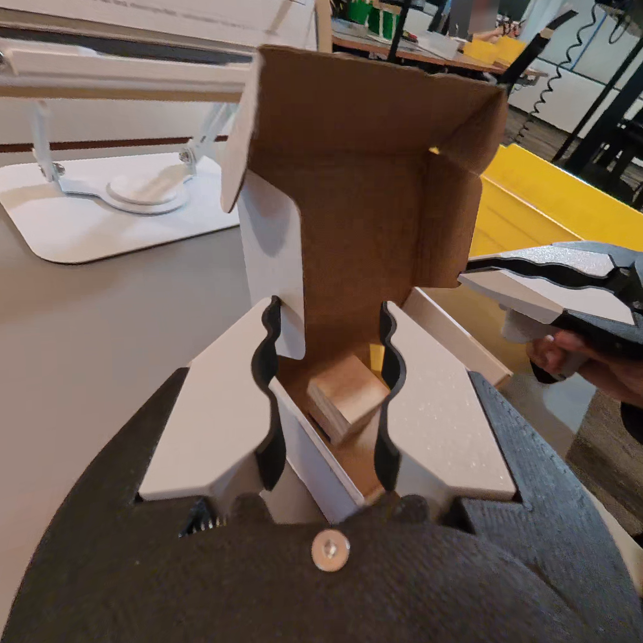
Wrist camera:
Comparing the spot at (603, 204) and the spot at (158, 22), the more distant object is the spot at (603, 204).
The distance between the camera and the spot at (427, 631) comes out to 4.0 centimeters.
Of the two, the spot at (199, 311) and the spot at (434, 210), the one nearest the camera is the spot at (434, 210).
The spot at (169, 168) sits 39.8 centimeters from the camera.
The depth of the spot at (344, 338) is 22.5 centimeters.
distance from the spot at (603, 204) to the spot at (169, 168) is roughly 56.7 centimeters
